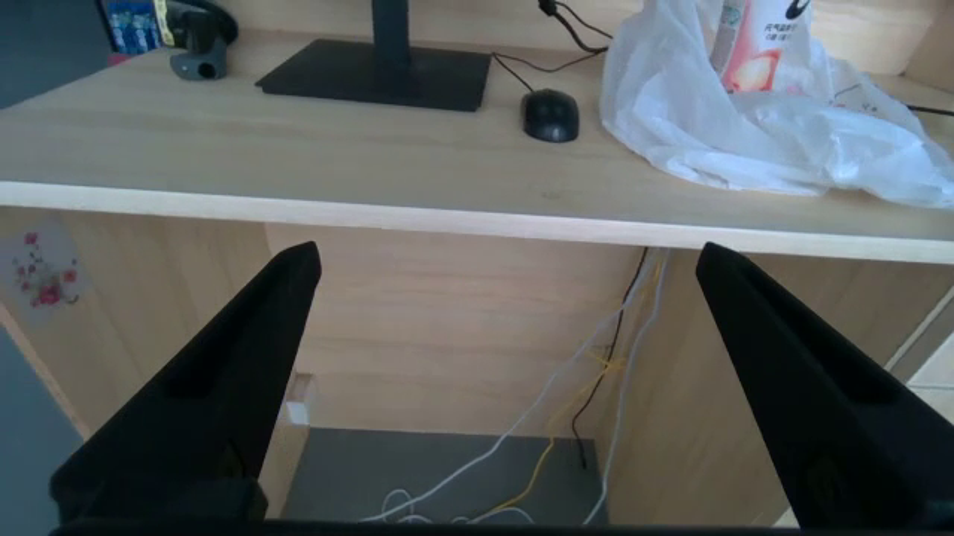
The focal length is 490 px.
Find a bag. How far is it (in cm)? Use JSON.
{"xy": [802, 139], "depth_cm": 34.7}
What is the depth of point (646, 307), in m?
0.969
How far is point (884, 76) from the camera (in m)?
0.765
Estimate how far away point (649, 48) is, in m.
0.472
